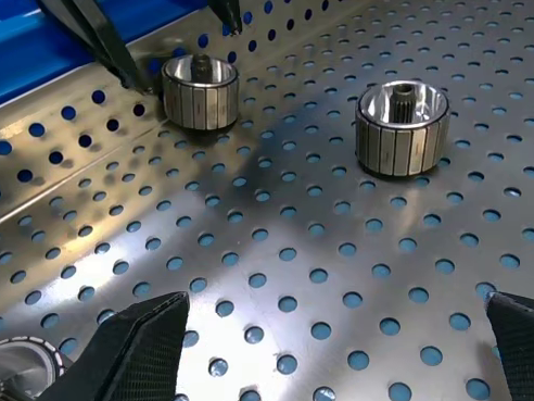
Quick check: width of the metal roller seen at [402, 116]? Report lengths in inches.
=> ~1.3 in
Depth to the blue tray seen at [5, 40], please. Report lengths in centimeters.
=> ~17.3 cm
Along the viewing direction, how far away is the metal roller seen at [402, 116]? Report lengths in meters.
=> ~0.164 m
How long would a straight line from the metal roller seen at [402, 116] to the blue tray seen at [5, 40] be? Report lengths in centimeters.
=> ~16.3 cm
